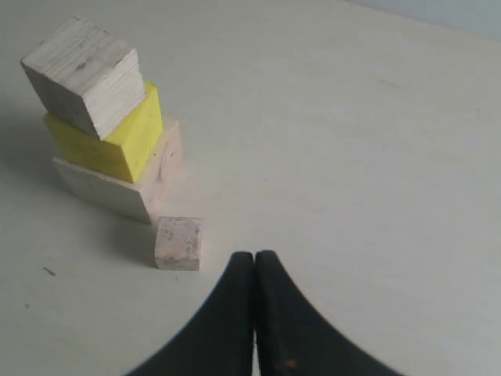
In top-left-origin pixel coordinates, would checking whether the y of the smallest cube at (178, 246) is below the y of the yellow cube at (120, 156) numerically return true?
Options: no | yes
no
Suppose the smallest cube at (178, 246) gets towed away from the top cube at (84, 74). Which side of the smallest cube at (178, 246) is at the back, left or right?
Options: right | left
left
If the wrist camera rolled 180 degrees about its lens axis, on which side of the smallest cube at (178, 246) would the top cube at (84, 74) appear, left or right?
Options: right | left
right
